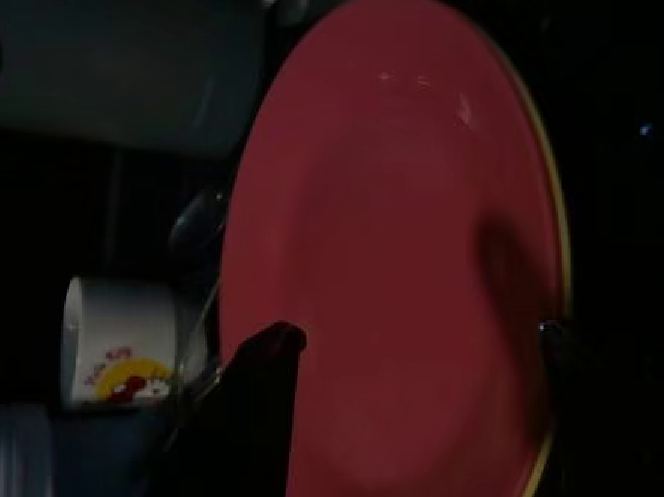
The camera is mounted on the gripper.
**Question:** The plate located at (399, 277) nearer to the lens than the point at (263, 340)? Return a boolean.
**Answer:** false

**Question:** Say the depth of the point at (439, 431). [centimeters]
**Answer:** roughly 17.5 centimeters

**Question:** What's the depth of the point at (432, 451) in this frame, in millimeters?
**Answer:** roughly 178 millimeters

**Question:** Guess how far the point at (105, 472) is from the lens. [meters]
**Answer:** roughly 0.374 meters

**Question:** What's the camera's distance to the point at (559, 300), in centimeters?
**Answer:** roughly 12.5 centimeters

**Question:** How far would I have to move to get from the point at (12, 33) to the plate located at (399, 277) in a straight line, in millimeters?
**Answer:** roughly 223 millimeters

